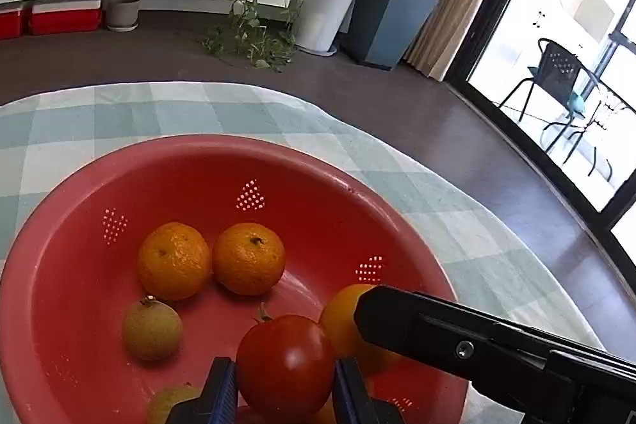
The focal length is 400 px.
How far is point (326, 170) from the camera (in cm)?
21.3
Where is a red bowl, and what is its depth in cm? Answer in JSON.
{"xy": [80, 395], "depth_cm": 12.9}
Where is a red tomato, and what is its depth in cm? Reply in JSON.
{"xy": [287, 357], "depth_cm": 10.9}
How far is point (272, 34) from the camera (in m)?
1.757
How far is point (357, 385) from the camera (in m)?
0.105
